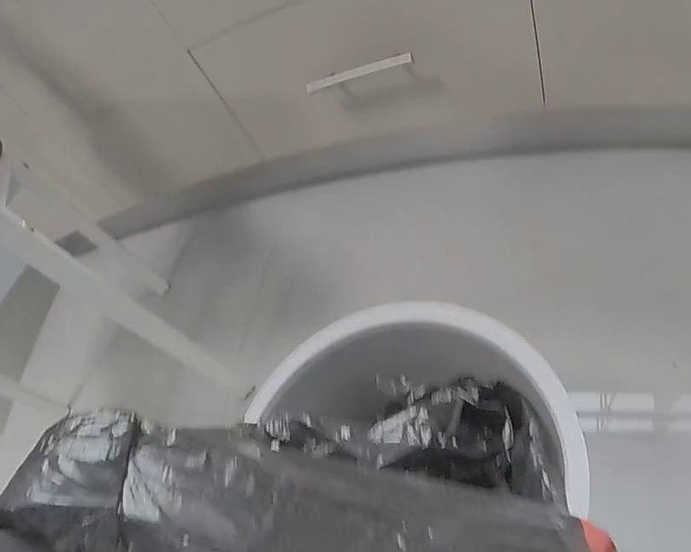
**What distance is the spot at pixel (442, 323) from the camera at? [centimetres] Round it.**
28 centimetres.

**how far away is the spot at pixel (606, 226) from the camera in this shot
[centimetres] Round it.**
Looks like 56 centimetres.

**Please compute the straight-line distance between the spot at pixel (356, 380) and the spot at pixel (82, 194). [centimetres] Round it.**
It comes to 89 centimetres.

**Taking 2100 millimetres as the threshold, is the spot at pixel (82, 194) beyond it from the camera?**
no

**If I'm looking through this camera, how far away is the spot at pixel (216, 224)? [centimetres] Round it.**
Maybe 97 centimetres.

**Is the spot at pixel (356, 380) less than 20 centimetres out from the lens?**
no

